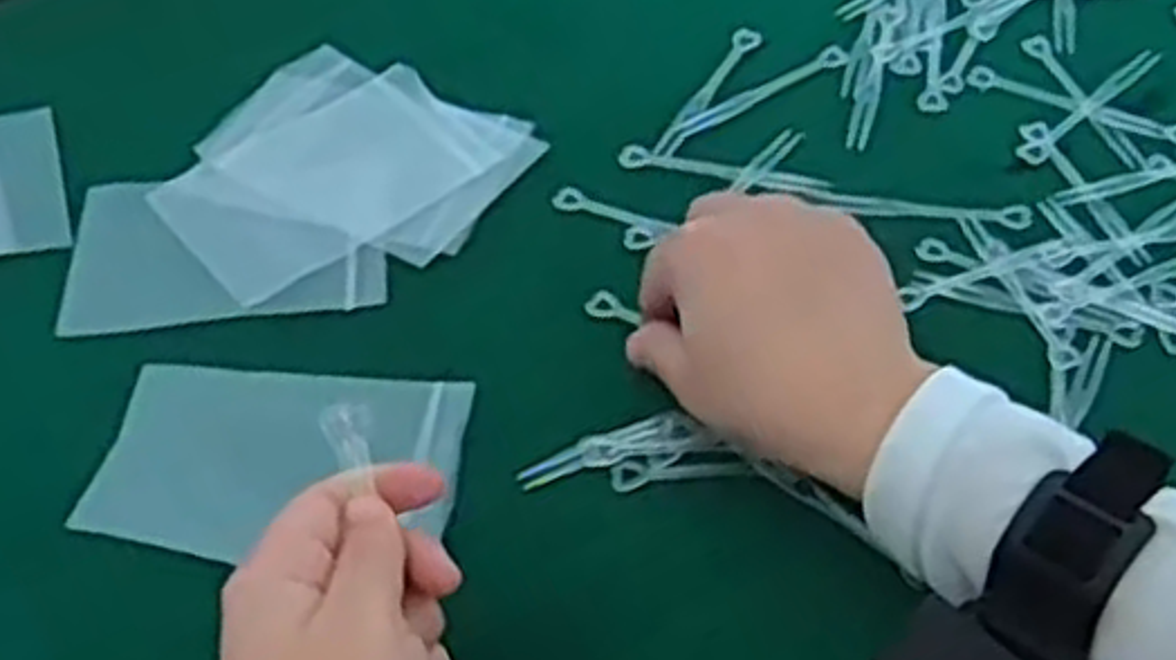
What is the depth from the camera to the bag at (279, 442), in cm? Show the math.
Opposite edges: (103, 461), (454, 480)
Actual size parallel to the image plane ≈ 12.0 cm
Size in pixels = √((454 - 103)² + (480 - 461)²) = 352 px
Focal length ≈ 1420 px
Distance = focal length · actual size / size in pixels = 1420 · 12.0 / 352 = 48.4 cm
